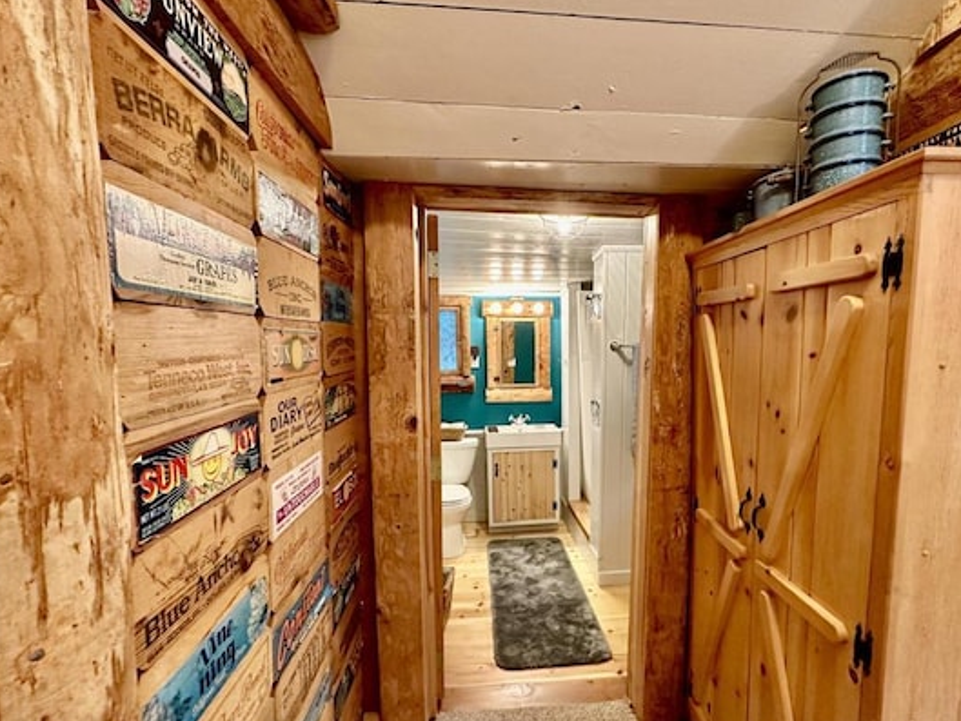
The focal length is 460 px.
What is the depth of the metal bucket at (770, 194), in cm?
133.7
